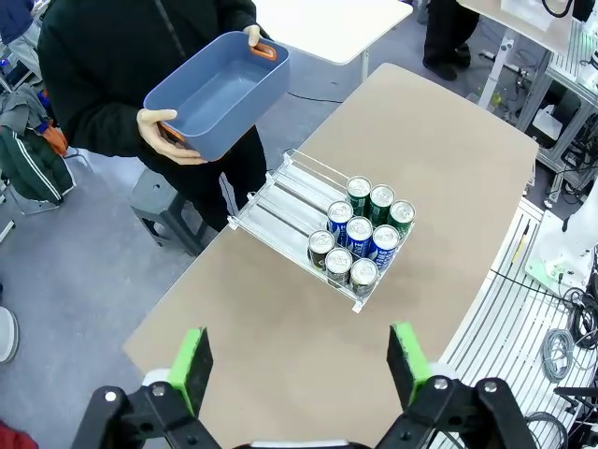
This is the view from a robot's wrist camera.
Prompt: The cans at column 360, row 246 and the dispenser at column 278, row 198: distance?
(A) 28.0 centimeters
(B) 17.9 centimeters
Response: (A)

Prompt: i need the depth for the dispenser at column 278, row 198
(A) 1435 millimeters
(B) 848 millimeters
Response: (B)

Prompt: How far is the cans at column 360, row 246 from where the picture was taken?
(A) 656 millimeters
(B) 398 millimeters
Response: (A)

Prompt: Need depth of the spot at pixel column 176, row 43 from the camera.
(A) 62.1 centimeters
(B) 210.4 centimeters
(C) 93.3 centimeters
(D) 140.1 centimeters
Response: (A)

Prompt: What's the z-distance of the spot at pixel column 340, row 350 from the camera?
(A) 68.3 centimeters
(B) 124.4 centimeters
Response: (A)

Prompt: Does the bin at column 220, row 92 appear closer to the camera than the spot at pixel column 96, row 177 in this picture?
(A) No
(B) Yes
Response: (B)

